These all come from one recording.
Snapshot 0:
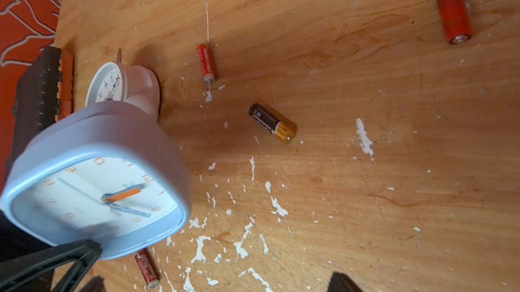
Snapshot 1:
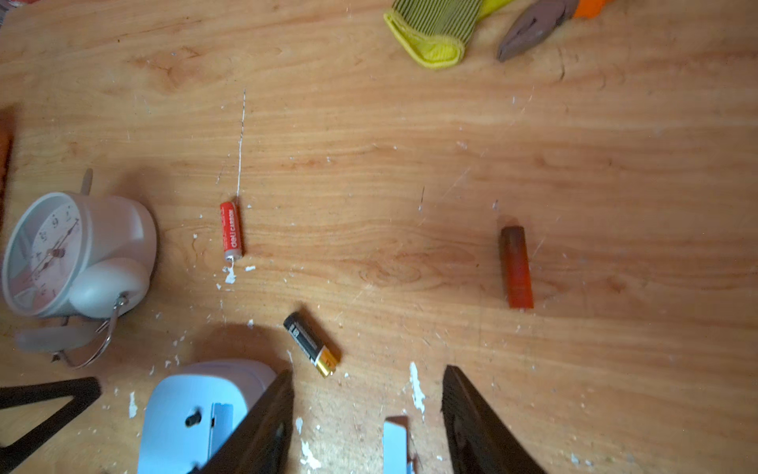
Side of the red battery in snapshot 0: right.
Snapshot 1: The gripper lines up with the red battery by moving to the left.
